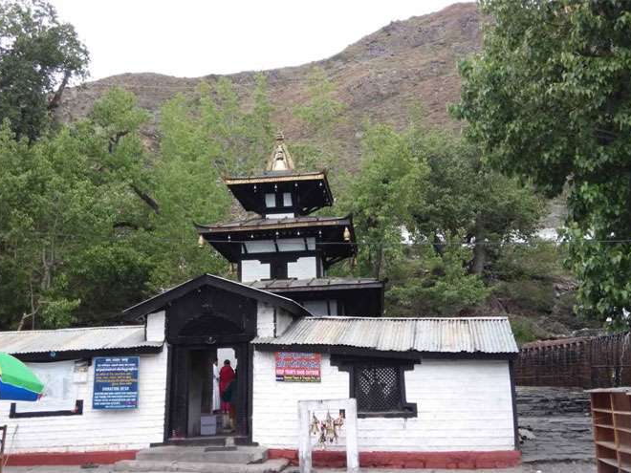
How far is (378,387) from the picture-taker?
13438mm

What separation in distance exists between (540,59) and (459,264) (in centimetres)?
1769

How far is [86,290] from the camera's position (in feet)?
98.3

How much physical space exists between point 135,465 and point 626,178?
1276 cm

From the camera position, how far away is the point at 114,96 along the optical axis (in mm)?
35783

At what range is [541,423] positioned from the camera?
62.0ft

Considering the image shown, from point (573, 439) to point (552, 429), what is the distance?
5.51ft

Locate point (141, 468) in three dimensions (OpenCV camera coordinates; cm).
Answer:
(-366, 490, 1261)

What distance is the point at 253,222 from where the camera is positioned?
819 inches

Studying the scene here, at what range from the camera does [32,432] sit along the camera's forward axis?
14.0m

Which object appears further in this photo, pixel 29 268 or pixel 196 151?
pixel 196 151

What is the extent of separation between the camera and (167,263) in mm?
28740

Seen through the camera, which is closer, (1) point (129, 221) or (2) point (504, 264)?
(1) point (129, 221)

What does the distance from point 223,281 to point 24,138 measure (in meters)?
20.6

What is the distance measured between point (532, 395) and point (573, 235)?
47.9ft

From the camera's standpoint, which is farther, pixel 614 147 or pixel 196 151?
pixel 196 151

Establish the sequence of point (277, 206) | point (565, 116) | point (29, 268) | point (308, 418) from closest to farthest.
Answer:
point (308, 418), point (565, 116), point (277, 206), point (29, 268)

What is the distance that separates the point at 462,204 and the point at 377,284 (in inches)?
816

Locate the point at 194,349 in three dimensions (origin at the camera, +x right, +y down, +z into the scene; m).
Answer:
(-2.89, 2.69, 14.30)

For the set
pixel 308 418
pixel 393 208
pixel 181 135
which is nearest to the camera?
pixel 308 418

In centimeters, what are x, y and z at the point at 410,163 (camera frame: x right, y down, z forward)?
(512, -392, 3267)

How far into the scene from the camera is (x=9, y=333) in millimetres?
16552

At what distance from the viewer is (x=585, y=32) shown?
14.0 metres
